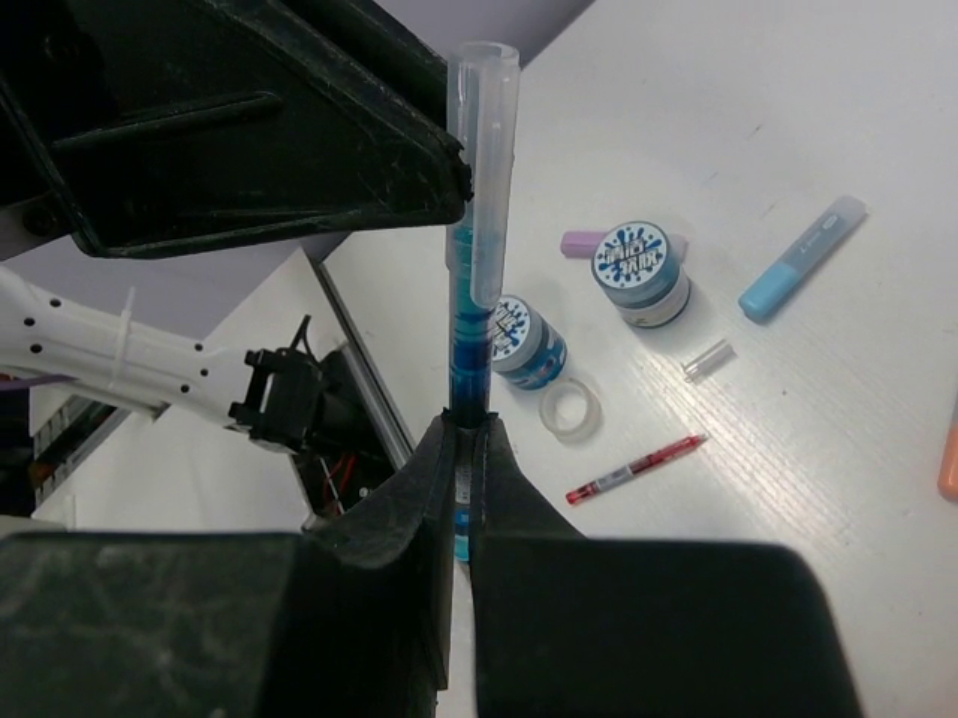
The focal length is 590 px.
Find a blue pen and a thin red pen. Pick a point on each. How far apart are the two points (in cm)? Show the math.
Blue pen: pixel (783, 277), depth ≈ 44.8 cm
Thin red pen: pixel (677, 449), depth ≈ 45.1 cm
Gap across the image ≈ 15.5 cm
Depth gap = 45.1 - 44.8 = 0.3 cm
Straight-line distance = sqrt(gap across the image^2 + depth gap^2) = sqrt(15.5^2 + 0.3^2) = 15.5 cm
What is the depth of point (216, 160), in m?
0.112
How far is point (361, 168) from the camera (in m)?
0.101
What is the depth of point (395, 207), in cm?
10.3
